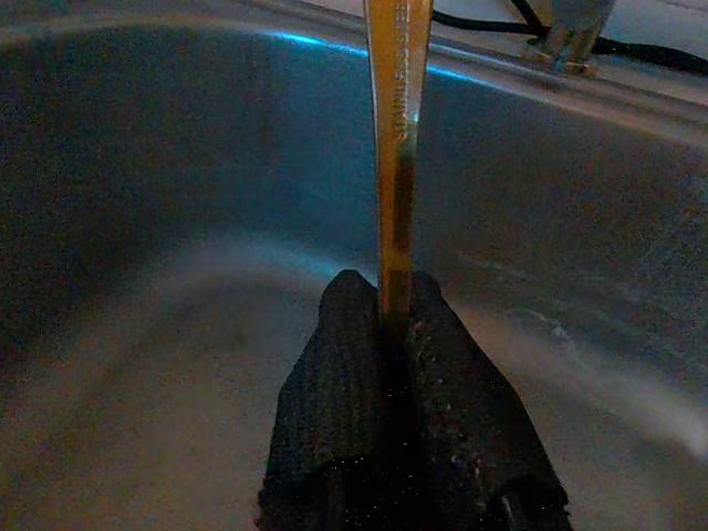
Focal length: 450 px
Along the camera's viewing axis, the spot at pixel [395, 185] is 7.1 cm out.
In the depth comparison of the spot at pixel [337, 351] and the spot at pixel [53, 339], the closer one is the spot at pixel [337, 351].
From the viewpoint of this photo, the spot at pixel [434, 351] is 6.8 cm away.
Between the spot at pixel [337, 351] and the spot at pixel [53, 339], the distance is 23.7 cm.
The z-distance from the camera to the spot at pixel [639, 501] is 26.5 cm.
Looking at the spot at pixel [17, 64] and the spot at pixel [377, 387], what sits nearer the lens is the spot at pixel [377, 387].
